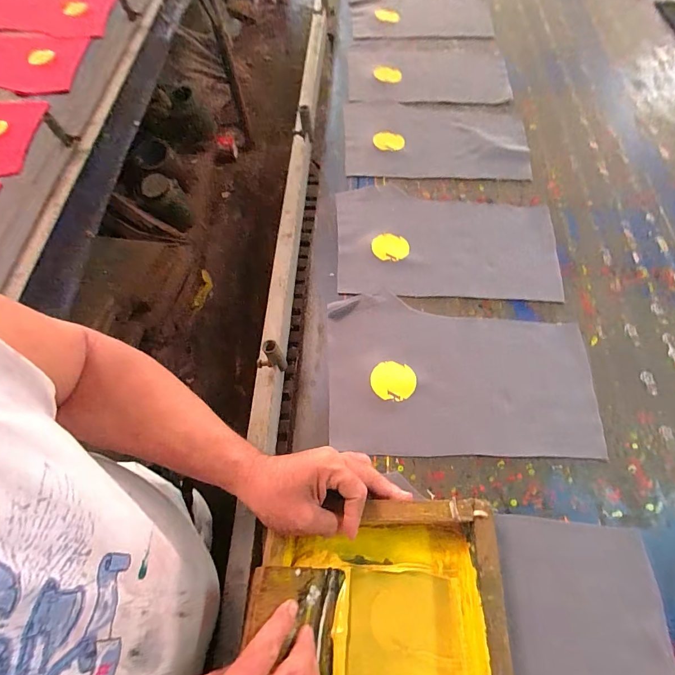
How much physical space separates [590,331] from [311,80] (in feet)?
2.772

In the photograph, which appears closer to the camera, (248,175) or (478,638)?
(478,638)

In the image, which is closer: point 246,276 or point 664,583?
point 664,583

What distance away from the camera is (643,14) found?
0.975 metres

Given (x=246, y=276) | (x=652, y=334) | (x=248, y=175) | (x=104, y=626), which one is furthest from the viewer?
(x=248, y=175)

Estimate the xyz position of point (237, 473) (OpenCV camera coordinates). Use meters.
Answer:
(-0.099, 0.138, 0.369)

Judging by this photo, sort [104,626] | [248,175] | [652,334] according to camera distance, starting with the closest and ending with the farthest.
[104,626] → [652,334] → [248,175]

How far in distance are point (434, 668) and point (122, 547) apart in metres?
0.320

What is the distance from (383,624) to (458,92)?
96.4 cm

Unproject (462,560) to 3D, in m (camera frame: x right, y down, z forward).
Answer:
(0.140, 0.249, 0.387)

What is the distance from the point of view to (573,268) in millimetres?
576

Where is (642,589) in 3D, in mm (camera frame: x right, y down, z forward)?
(334, 275, 368)

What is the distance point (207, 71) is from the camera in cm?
220.8

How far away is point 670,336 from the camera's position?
51.1 cm

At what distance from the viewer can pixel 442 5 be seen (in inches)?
39.27

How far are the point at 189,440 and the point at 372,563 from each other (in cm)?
24.4

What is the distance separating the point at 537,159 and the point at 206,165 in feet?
5.520

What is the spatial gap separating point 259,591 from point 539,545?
1.026 feet

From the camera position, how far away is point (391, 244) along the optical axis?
609 millimetres

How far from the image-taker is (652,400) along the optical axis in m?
0.467

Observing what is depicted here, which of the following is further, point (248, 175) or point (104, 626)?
point (248, 175)

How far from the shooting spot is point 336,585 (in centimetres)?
37.3

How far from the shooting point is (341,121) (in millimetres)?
799
